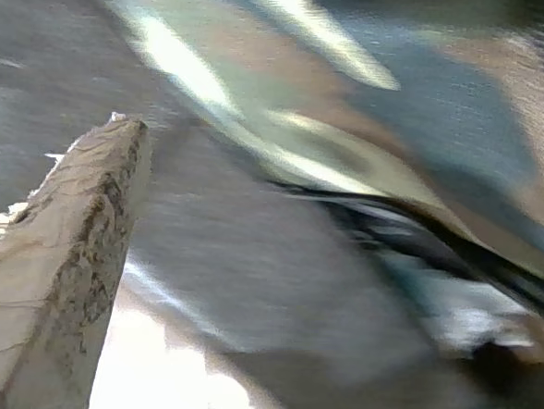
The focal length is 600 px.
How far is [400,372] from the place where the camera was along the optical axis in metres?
0.850

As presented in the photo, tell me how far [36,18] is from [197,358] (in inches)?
15.97

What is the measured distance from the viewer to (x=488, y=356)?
885 millimetres

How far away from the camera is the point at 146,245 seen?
26.49 inches

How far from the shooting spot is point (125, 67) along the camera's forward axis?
0.633m

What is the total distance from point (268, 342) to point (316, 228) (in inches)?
6.00

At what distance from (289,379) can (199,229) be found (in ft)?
0.767

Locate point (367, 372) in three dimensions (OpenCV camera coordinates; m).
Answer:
(0.131, 0.229, 0.825)

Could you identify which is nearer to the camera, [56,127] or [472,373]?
[56,127]

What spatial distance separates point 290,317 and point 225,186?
186mm

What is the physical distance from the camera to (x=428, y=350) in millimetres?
865

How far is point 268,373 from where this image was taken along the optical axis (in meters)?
0.757

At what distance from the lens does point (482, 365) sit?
0.892 m

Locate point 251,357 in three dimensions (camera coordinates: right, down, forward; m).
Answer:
(-0.024, 0.185, 0.746)

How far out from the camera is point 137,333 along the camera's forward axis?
27.22 inches

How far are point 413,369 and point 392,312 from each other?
0.099m

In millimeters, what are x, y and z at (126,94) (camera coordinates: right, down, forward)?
(-151, -115, 637)

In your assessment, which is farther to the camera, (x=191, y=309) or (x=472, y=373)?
(x=472, y=373)

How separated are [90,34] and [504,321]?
0.645 m

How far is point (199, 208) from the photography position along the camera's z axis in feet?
2.264

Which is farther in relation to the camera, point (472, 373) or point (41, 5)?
point (472, 373)
